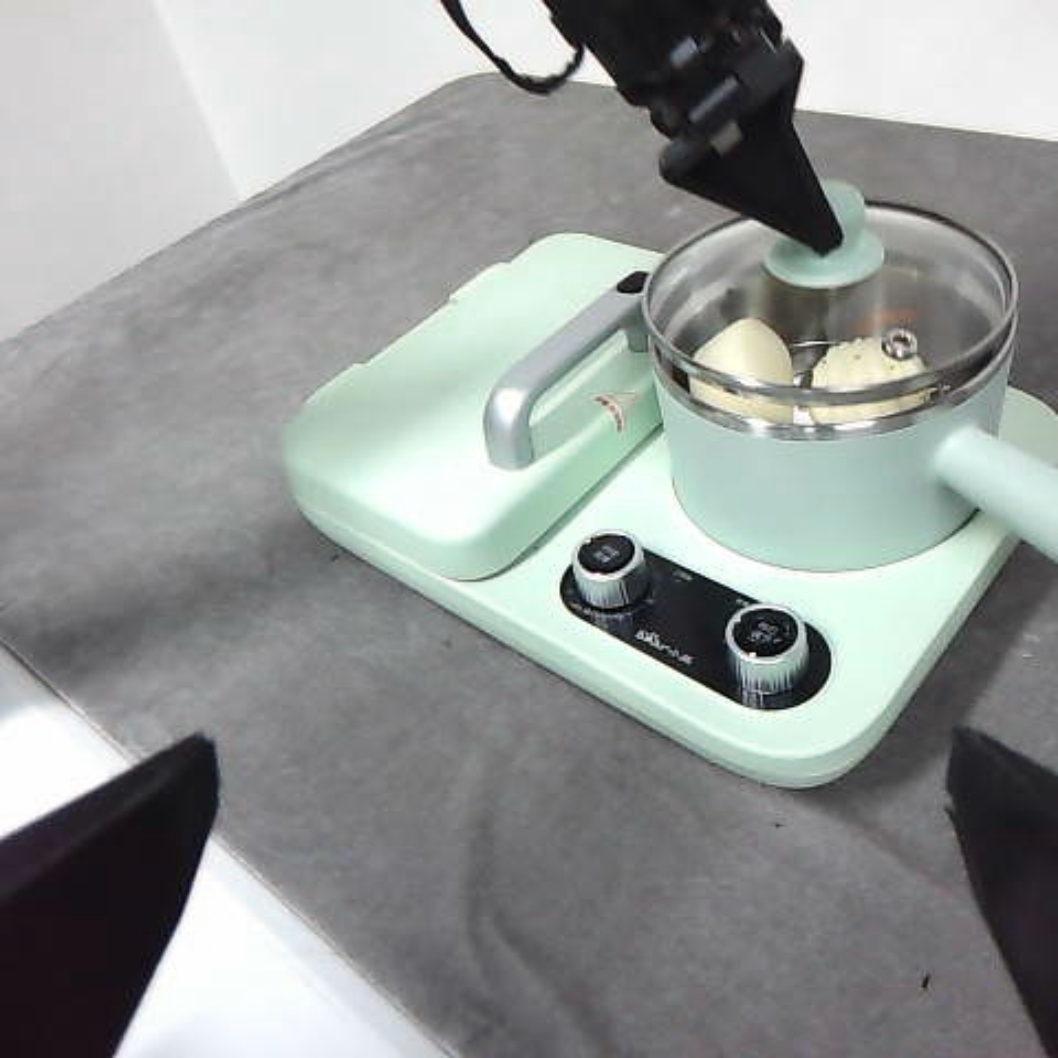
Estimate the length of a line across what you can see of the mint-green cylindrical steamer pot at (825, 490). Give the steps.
True size ≈ 16.4 cm
Opposite edges: (891, 560), (913, 210)
Size in pixels = √((913 - 891)² + (560 - 210)²) = 351 px
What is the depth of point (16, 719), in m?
0.55
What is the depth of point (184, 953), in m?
0.43
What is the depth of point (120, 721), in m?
0.53
